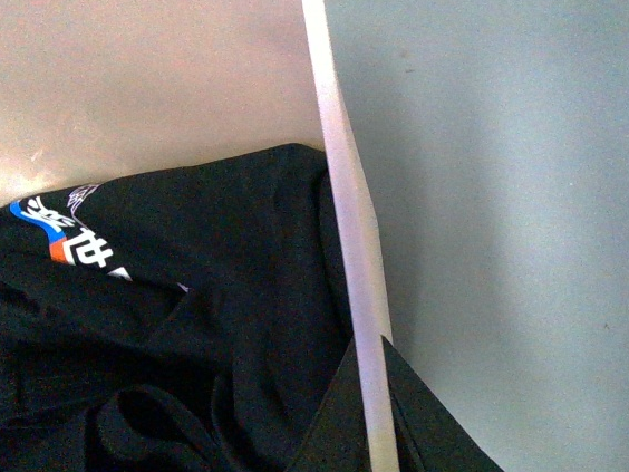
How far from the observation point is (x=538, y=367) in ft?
0.912

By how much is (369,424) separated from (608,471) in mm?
275

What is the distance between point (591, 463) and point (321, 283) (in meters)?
0.214

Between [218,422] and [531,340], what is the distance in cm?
20.1

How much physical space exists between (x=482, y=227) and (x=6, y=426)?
308 millimetres

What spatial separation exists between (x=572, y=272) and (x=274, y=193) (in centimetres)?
20.2

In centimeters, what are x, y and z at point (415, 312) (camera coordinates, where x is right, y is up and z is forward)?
(6.8, -5.2, 29.8)

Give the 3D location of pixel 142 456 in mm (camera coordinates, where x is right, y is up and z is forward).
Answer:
(-82, -105, 208)

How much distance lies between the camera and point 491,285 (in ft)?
0.956

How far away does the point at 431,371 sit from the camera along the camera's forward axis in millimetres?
290

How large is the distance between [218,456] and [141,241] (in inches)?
4.68

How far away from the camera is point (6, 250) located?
0.268m

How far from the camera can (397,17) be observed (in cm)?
33.2

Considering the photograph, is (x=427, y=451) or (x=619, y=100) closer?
(x=427, y=451)

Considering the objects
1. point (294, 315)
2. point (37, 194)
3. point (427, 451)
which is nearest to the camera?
point (427, 451)

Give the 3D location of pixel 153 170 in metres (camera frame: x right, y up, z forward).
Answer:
(-0.096, 0.039, 0.265)

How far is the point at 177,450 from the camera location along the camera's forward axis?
0.679 feet

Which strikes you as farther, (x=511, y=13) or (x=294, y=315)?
(x=511, y=13)

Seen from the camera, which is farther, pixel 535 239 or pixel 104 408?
pixel 535 239

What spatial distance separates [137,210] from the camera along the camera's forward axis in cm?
23.9

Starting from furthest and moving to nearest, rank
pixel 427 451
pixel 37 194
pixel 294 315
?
pixel 37 194 > pixel 294 315 > pixel 427 451

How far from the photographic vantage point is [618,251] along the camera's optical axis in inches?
10.99

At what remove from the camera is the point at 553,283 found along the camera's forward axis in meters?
0.284
